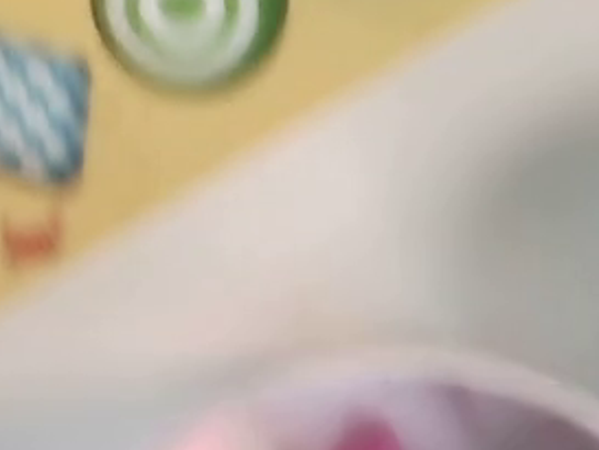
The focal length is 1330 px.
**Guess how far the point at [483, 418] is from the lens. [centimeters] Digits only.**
24.8

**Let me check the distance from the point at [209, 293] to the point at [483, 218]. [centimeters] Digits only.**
5.4

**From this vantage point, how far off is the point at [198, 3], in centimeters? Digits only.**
24.0

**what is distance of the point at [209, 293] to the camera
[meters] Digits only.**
0.254

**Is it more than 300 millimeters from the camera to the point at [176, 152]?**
No

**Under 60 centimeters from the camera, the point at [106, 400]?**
Yes

